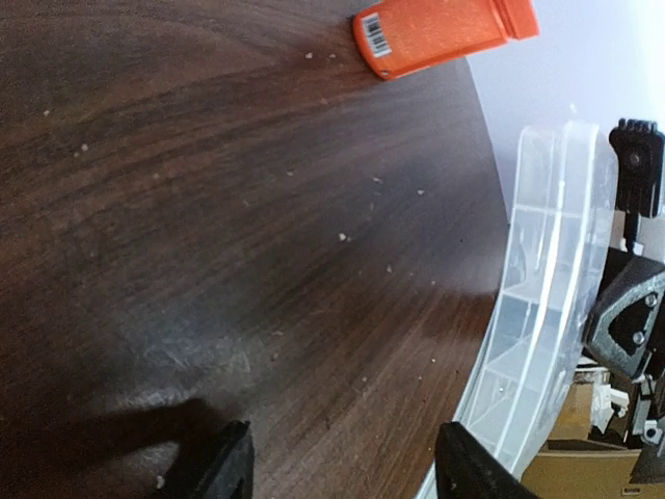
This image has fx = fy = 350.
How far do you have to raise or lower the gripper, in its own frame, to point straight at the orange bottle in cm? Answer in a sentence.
In the eye-in-hand camera, the up/down gap between the gripper's aim and the orange bottle is 13.3 centimetres up.
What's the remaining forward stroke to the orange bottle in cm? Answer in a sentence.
Moving straight along its axis, the tool tip reaches the level of the orange bottle after 14.7 centimetres.
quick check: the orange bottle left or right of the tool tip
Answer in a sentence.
To center on the orange bottle, the arm must translate right.
